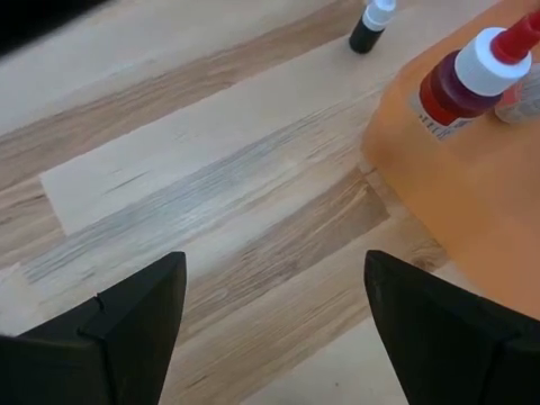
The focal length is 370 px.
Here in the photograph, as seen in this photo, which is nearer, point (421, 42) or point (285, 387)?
point (285, 387)

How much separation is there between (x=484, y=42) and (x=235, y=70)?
0.492ft

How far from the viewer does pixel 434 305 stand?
2.94 inches

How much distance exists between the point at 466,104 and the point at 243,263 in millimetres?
146

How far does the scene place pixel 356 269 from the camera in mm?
233

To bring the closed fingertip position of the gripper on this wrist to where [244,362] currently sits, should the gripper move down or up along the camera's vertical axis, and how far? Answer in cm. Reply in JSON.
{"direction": "down", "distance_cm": 7.2}

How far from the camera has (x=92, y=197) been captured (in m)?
0.216

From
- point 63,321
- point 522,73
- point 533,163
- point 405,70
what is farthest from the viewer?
point 533,163

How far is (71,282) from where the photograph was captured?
201 mm

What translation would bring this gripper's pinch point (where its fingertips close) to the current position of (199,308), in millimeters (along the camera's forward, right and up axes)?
(101, -44, -42)

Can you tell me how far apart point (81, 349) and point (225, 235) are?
6.81 inches

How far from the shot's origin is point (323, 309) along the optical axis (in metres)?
0.223

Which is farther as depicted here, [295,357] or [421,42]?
[421,42]

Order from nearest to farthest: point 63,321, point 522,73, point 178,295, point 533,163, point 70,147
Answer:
point 63,321 < point 178,295 < point 522,73 < point 70,147 < point 533,163

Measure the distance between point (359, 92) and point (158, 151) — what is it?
0.490 ft

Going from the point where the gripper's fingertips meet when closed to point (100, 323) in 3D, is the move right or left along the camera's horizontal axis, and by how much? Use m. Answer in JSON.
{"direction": "left", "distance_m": 0.032}

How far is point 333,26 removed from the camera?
28.1 cm

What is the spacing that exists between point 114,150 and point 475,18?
11.64 inches

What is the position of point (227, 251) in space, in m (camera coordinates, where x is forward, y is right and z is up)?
(0.222, -0.026, -0.030)

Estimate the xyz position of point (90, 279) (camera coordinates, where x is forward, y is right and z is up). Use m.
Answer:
(0.204, -0.104, -0.045)

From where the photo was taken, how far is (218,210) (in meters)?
0.228

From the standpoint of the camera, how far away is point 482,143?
0.275 meters

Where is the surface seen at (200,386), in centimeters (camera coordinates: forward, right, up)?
(20.0, -3.9, -10.3)

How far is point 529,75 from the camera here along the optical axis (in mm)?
249

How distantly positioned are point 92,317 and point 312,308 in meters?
0.174

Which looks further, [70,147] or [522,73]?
[70,147]

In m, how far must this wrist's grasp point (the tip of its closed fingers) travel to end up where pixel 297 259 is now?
0.121
